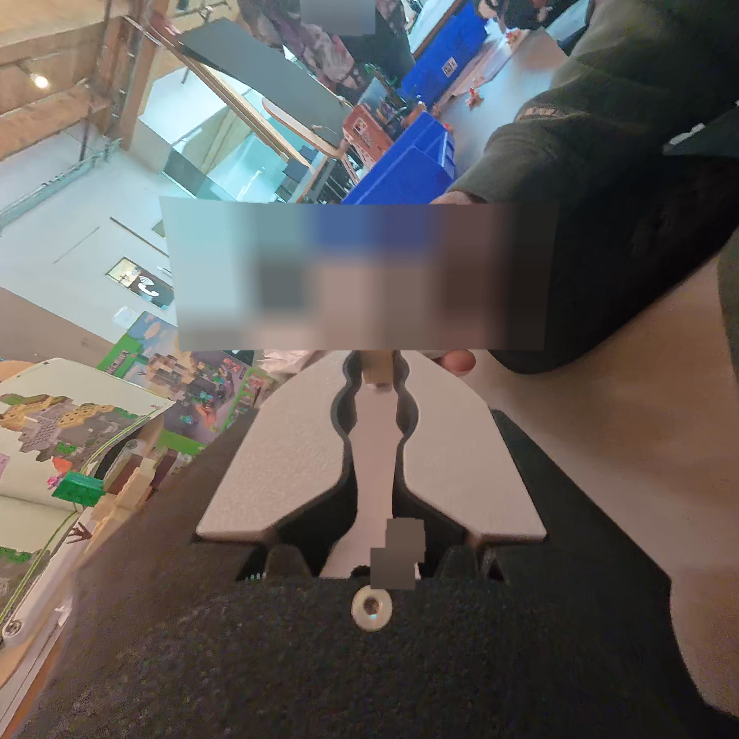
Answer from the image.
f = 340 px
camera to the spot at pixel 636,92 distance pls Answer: 229 mm
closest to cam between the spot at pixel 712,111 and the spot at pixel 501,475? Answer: The spot at pixel 501,475
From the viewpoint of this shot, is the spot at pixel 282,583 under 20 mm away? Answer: No
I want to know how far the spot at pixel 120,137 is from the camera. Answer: 5108 mm
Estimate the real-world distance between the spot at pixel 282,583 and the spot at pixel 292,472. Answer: 26 mm
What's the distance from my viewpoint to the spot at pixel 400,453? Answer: 80 mm
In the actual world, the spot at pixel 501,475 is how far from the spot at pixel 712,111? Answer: 339 mm
